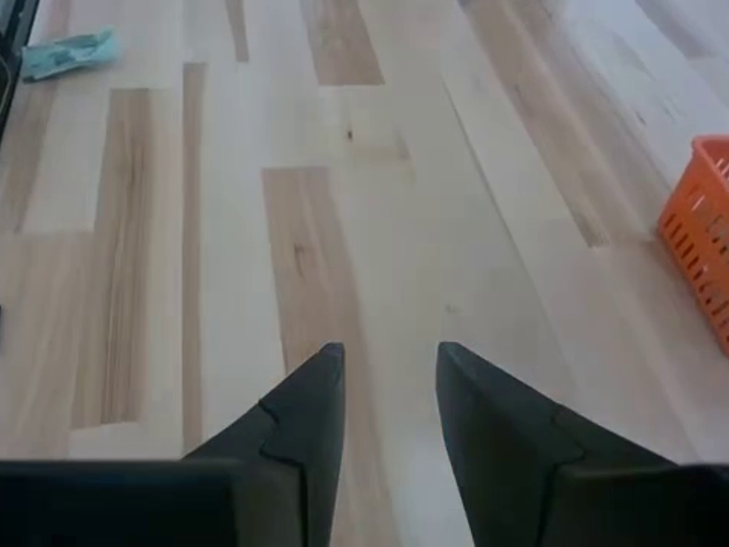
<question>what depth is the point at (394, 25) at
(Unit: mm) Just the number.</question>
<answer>386</answer>
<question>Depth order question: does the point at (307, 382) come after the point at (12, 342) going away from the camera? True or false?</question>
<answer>false</answer>
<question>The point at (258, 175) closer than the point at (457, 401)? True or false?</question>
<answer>false</answer>
